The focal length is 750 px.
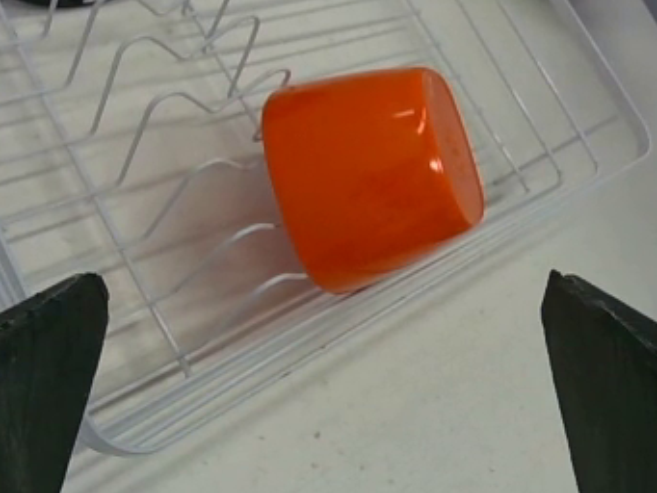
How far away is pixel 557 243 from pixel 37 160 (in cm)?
38.3

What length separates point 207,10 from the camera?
1.574ft

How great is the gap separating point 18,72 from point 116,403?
182mm

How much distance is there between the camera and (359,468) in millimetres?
421

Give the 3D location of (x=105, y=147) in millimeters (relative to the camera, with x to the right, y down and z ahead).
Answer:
(-121, -54, 409)

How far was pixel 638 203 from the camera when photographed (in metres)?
0.661

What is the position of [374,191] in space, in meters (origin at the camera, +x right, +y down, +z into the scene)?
(0.021, -0.025, 0.340)

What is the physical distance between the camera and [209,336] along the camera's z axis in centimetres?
40.3

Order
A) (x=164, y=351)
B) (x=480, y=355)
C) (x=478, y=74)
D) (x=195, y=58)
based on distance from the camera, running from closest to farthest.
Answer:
1. (x=164, y=351)
2. (x=195, y=58)
3. (x=480, y=355)
4. (x=478, y=74)

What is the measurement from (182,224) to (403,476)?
0.190 meters

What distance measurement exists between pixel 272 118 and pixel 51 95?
0.132 m

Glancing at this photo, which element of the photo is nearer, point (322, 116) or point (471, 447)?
point (322, 116)

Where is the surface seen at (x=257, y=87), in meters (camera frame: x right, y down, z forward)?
(-0.045, -0.102, 0.478)

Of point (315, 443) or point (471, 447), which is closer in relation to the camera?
point (315, 443)

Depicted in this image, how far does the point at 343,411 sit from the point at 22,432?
12.71 inches

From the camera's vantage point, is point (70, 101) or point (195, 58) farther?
point (195, 58)

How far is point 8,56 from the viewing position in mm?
399

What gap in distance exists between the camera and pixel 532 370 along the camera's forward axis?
1.697 ft

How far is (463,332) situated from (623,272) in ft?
0.638

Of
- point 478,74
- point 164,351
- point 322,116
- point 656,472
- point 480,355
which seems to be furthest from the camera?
point 478,74

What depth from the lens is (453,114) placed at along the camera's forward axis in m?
0.388

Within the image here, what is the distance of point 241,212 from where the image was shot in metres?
0.440

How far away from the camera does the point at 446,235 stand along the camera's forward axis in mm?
345
